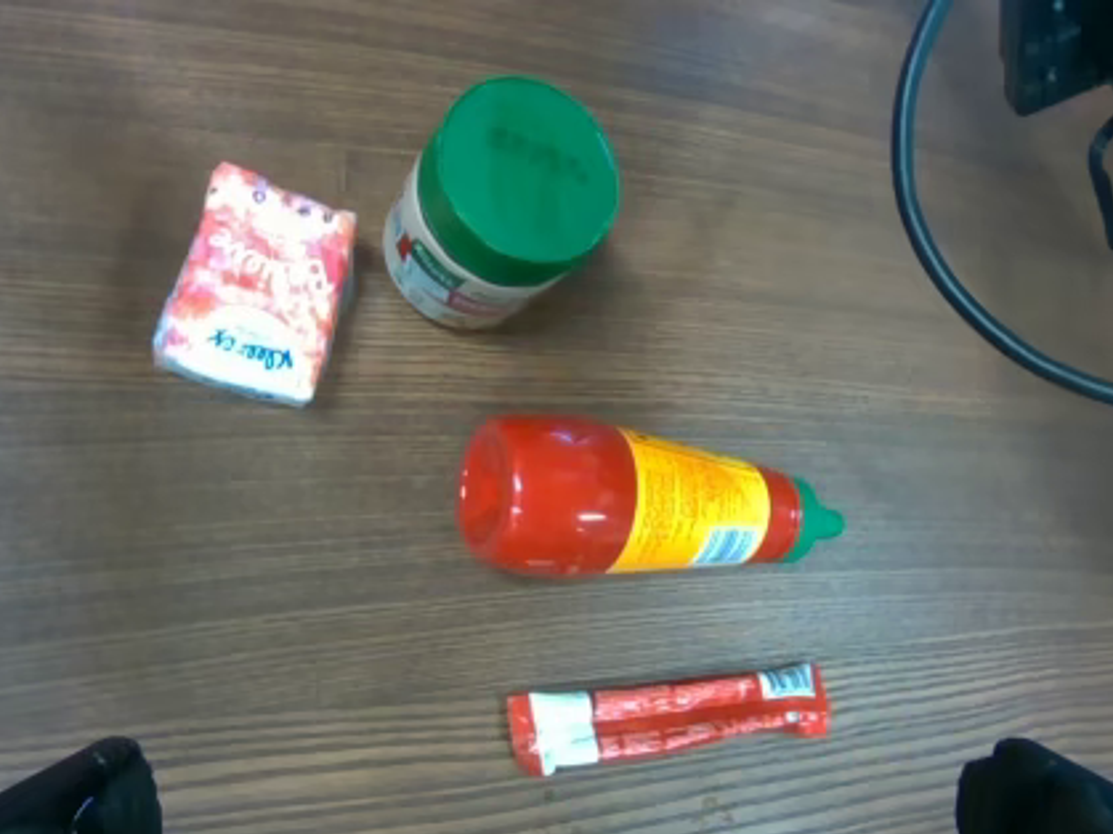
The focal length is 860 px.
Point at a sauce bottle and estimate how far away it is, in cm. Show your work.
Pixel: (591, 500)
Edges: (650, 439), (650, 569)
Size in pixels = 569 − 439 = 130 px
Actual size ≈ 5.0 cm
Depth = focal length × actual size ÷ size in pixels = 860 × 5.0 ÷ 130 = 33.1 cm
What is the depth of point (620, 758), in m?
0.352
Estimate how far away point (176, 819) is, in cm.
29.5
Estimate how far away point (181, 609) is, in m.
0.304
